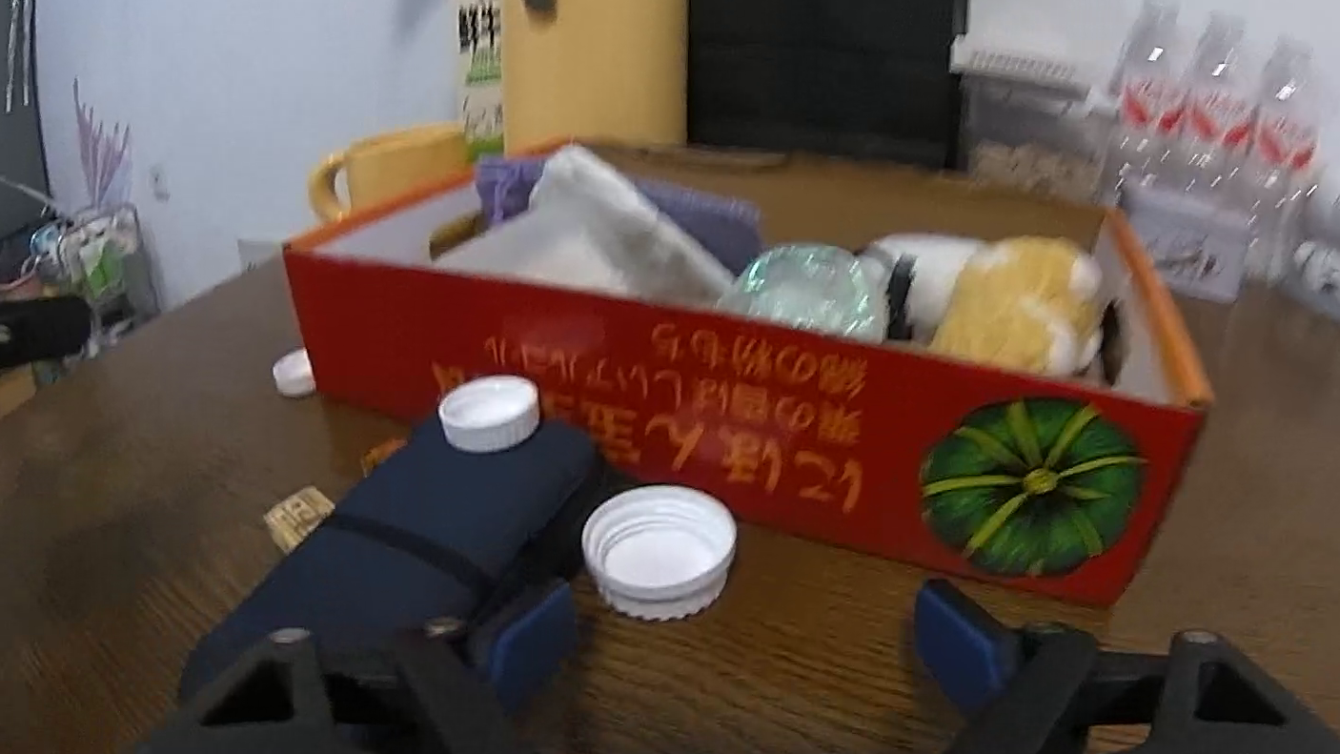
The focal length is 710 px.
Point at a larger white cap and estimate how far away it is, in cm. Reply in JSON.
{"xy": [658, 550], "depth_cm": 18.5}
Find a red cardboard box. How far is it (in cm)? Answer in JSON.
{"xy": [896, 451], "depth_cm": 18.0}
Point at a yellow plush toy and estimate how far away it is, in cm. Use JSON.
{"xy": [1023, 309], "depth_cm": 23.3}
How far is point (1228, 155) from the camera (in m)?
0.44
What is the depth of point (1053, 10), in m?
0.49
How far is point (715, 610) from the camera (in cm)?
18.5
